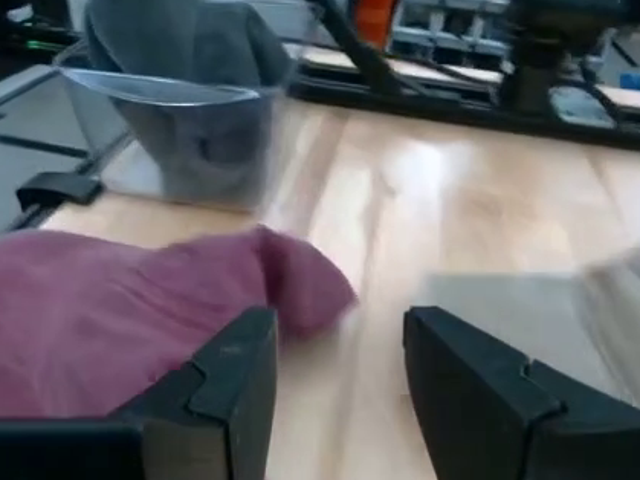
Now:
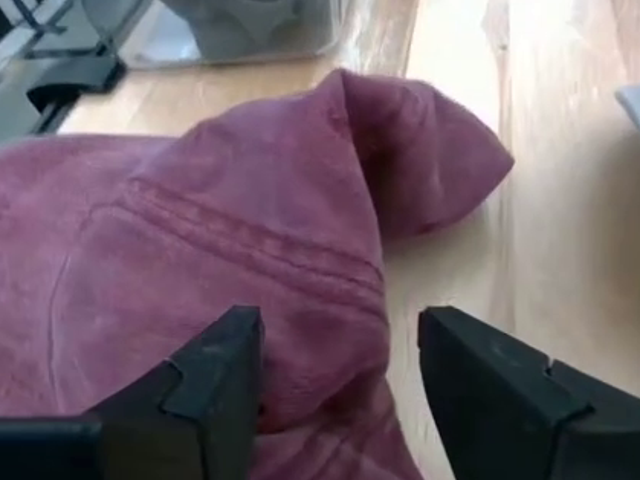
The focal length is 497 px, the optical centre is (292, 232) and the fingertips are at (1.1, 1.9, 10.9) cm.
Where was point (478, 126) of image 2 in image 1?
[339, 274]
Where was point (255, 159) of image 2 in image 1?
[204, 267]
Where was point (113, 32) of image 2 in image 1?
[97, 158]
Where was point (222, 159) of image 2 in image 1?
[184, 264]
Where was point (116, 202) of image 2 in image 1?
[112, 280]
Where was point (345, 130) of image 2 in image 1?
[261, 260]
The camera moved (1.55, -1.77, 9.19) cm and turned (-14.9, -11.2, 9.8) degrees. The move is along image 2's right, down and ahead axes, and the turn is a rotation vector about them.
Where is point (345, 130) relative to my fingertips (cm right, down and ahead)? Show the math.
In image 1: (261, 260)
Lens distortion: small, but the shift is too small to rely on once the turn is undone
Depth ≈ 12.1 cm
Right of the camera = (x − centre x) × depth ÷ focal length = (345 − 292) × 12.1 ÷ 497 = 1.3 cm
Down from the camera = (y − centre y) × depth ÷ focal length = (130 − 232) × 12.1 ÷ 497 = -2.5 cm
From the fingertips = (right, down, depth) − fingertips = (1.3, -2.5, 12.1) − (1.1, 1.9, 10.9) = (0.2, -4.4, 1.2) cm
Would the fingertips close on that exact spot? no
